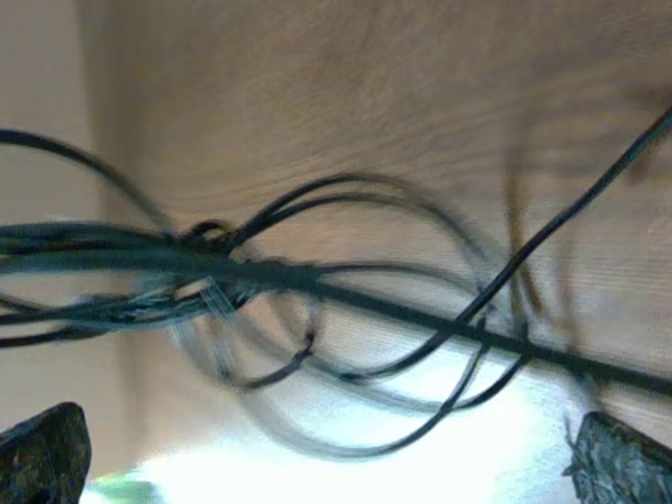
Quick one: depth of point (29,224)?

74.4 cm

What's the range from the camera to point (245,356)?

43.8 cm

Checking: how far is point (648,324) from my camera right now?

17.3 cm

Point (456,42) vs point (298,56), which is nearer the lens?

Point (456,42)

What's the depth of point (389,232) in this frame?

27.3 cm

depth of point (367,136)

27.7 cm

